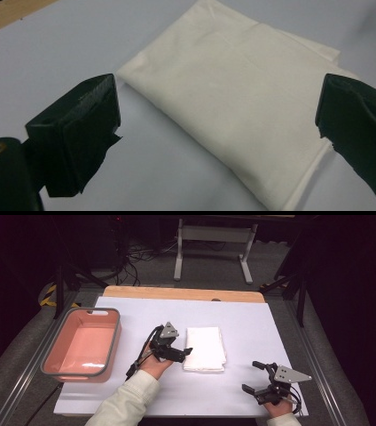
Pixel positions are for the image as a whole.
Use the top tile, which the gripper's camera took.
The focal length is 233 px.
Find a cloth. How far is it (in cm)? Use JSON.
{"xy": [232, 105], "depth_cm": 18.8}
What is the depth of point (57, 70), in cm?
23.8
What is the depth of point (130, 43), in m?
0.27
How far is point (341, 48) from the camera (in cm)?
26.6
